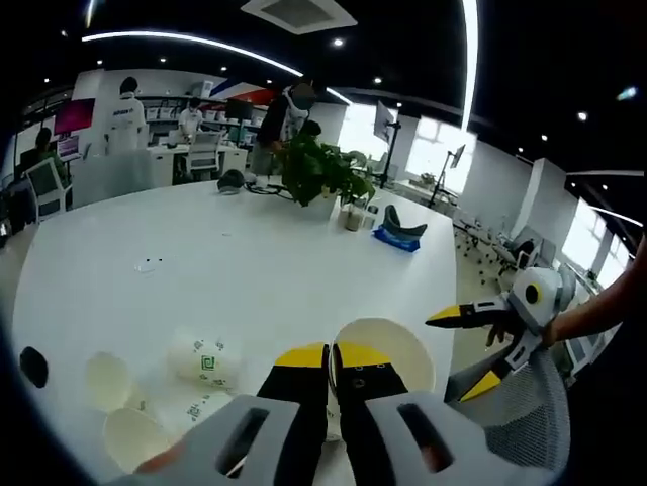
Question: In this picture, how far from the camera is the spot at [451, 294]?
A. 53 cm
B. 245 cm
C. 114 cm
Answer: A

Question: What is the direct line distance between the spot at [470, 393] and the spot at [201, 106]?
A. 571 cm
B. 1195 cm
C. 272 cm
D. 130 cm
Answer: A

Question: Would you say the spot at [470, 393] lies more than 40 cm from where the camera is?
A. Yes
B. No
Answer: B

